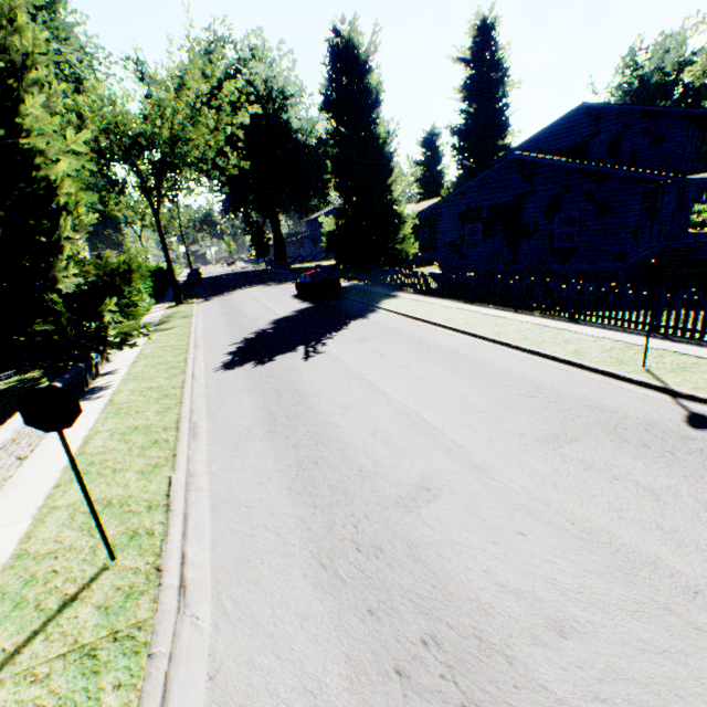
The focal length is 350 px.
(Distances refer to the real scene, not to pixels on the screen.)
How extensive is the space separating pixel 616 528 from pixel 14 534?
7933mm

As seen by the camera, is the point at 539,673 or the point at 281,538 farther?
the point at 281,538

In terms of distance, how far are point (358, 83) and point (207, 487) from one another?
2557cm

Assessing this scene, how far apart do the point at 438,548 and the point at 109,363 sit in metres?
13.8

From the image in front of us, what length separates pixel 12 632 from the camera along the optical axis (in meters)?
3.63

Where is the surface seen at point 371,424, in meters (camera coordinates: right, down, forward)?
(0.36, 1.41, 6.98)

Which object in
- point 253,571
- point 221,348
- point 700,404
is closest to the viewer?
point 253,571

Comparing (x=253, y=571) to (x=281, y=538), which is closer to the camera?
(x=253, y=571)

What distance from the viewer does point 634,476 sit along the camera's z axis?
4.84 metres

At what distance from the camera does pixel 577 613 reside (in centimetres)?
327

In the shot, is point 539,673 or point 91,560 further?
point 91,560

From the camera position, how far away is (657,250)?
21.8 metres

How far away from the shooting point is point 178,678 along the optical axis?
314cm

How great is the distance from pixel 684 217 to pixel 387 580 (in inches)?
1405

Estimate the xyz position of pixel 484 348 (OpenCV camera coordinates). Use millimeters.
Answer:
(3888, -148, 10500)

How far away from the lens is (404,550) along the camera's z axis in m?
4.14

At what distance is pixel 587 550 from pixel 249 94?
183ft

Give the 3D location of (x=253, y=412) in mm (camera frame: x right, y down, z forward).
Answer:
(-2300, 1360, 8133)

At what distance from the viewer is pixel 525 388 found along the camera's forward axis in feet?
25.4

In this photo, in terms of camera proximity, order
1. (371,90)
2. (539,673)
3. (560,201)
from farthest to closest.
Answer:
(371,90)
(560,201)
(539,673)

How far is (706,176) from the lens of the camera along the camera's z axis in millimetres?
16984

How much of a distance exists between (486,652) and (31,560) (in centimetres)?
546

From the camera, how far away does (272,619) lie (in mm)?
3564
